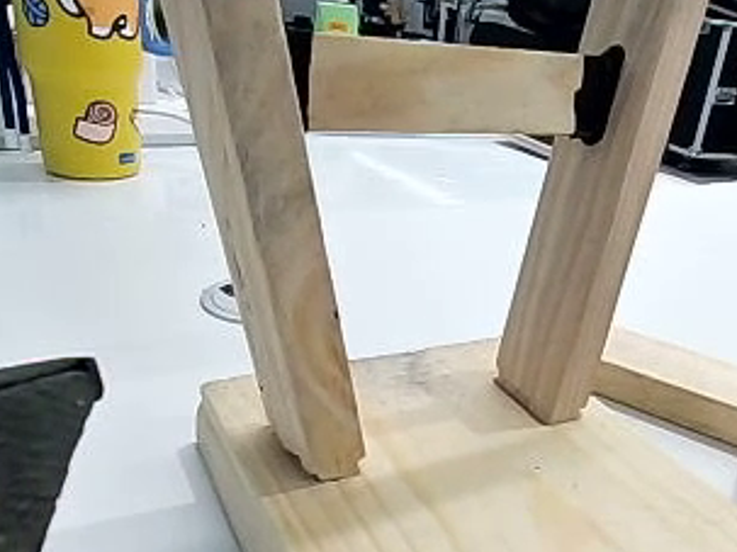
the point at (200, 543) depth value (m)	0.223
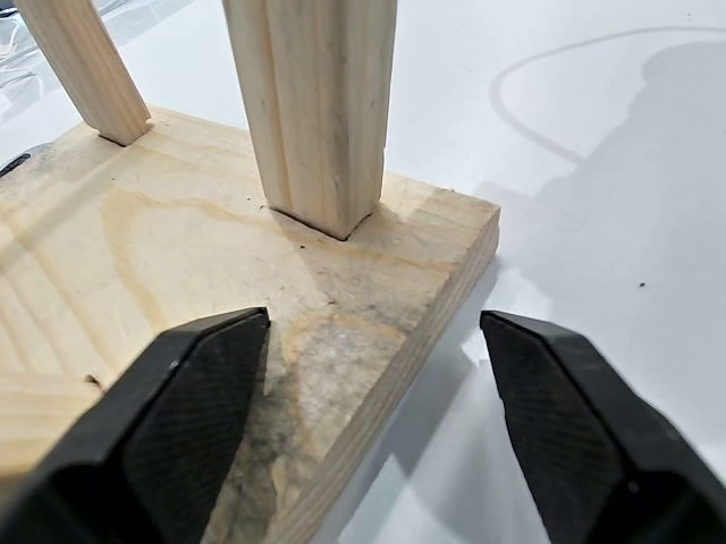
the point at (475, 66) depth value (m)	0.215
